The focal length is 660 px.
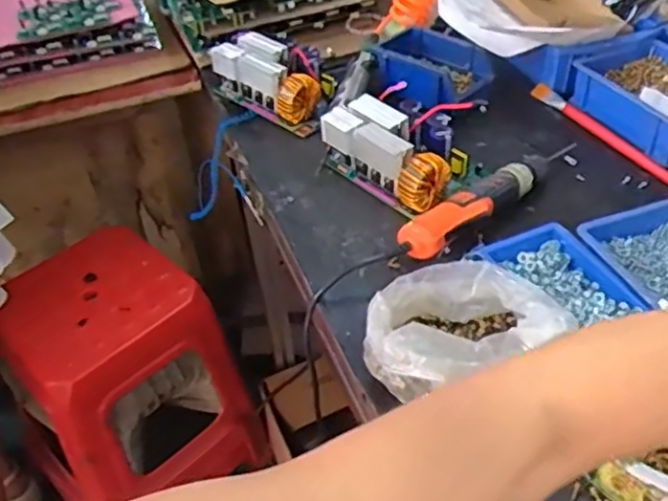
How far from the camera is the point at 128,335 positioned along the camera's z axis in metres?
1.044

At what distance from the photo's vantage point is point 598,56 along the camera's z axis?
923mm

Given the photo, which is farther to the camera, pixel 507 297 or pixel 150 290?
pixel 150 290

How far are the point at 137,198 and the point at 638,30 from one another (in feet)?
3.286

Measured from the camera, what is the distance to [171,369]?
109.1 cm

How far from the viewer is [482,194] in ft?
2.404

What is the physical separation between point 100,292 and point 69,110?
29.5 centimetres

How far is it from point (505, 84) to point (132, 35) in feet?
2.054

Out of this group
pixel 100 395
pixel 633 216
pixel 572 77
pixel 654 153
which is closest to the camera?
pixel 633 216

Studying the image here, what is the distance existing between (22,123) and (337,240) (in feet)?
1.984

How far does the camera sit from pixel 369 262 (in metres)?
0.694

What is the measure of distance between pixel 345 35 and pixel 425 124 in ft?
1.384

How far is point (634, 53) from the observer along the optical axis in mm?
931

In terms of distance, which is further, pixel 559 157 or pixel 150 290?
pixel 150 290

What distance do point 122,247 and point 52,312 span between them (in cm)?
16.7

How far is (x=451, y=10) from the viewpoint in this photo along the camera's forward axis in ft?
3.216

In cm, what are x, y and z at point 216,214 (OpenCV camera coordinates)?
(-26.2, -8.0, 146.5)

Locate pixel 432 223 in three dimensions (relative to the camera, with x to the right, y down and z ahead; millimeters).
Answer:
(105, -29, 699)

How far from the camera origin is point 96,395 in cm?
101.0

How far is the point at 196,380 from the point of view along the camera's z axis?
1.148 m

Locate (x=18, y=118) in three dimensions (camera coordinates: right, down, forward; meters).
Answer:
(-0.490, -0.206, 1.019)

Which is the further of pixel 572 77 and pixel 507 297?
pixel 572 77

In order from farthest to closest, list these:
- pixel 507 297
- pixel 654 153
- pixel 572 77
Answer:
pixel 572 77
pixel 654 153
pixel 507 297
